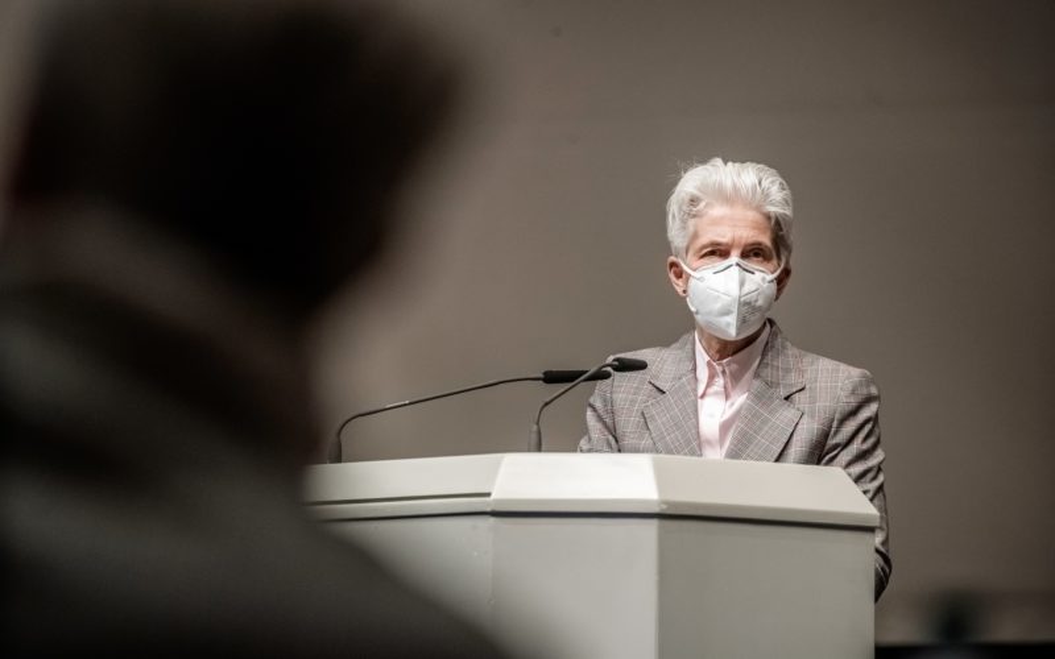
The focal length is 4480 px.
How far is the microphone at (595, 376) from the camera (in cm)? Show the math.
Edge pixels: (531, 450), (645, 361)
Actual size across the line of sight: about 19.5 cm
Apparent size = sqrt((645 - 531)^2 + (450 - 361)^2) = 145 px
Depth = focal length * actual size / apparent size = 4480 * 19.5 / 145 = 602.5 cm
